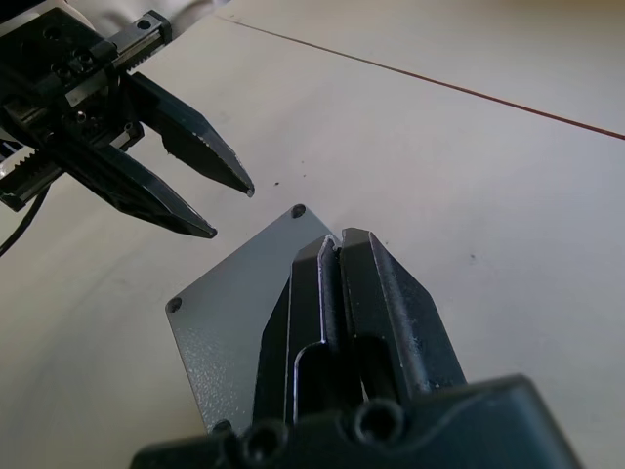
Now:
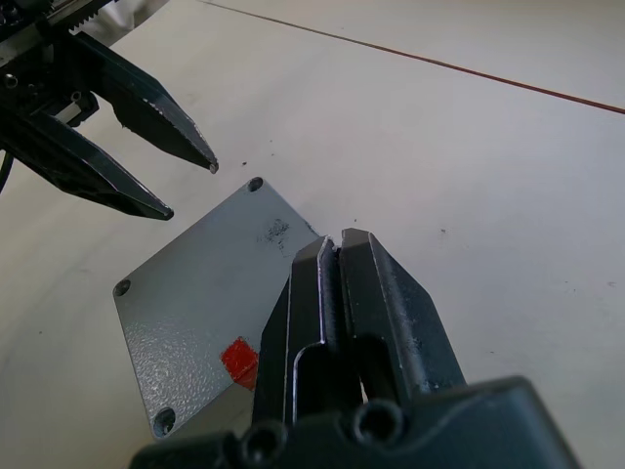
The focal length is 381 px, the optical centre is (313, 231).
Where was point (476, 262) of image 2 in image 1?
[502, 284]
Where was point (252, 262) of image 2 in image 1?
hidden
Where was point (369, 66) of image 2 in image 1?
[397, 92]
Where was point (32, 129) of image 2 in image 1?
[104, 158]
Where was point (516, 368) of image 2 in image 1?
hidden
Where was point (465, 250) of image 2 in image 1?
[491, 273]
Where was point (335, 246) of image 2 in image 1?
on the gripper
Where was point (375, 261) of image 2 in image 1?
on the gripper
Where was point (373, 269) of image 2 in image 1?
on the gripper
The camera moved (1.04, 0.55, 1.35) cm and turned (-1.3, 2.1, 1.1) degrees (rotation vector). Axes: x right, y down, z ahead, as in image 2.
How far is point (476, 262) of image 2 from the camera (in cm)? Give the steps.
Match in image 1: (502, 284)
Lens distortion: small
Corrected for the turn = (502, 284) rotated by (1.3, -2.1, -1.1) degrees = (485, 271)
Parallax in x = 485 - 476 = 9 px, too small to triangulate
Depth ≈ 15.9 cm
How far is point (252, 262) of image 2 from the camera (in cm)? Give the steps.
Match in image 1: hidden, so can't triangulate
Depth ≈ 13.8 cm
